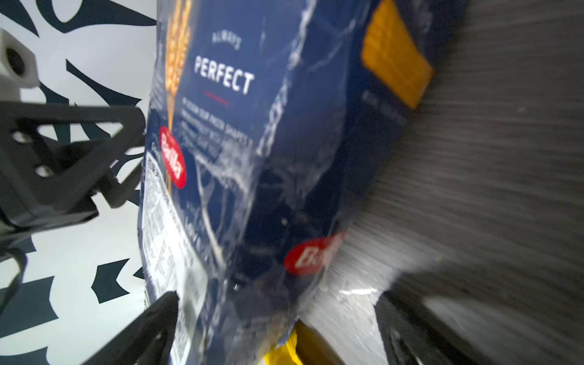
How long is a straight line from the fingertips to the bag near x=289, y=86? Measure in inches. approx 3.4in
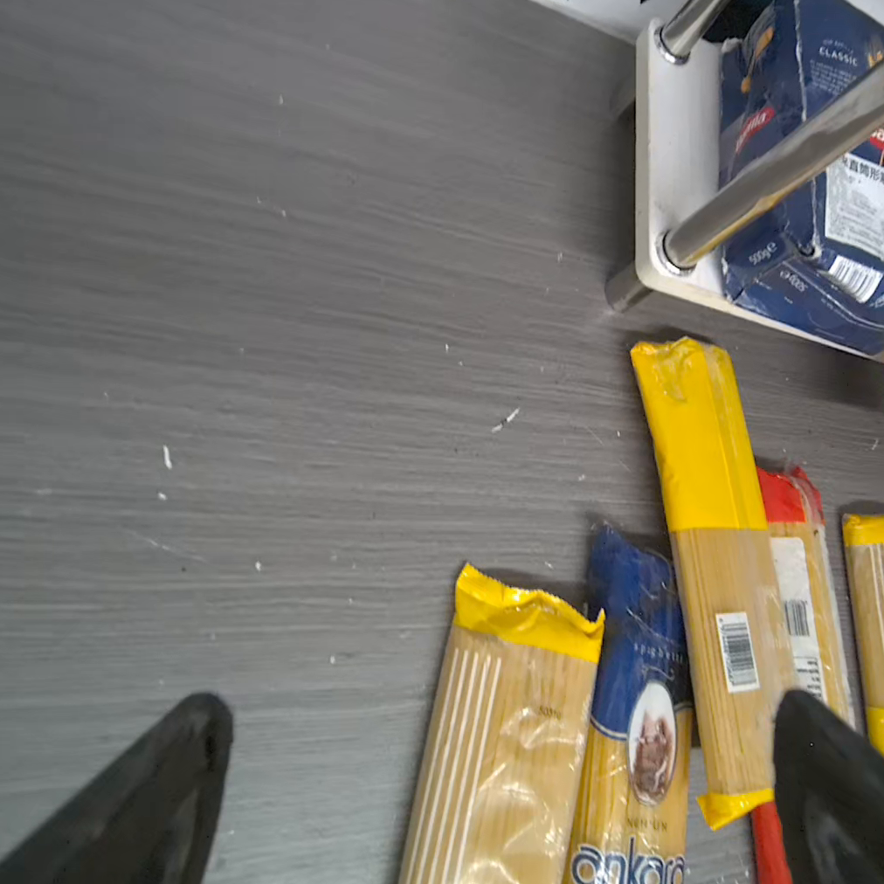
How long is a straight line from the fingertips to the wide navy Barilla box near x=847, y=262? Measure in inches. approx 13.2in
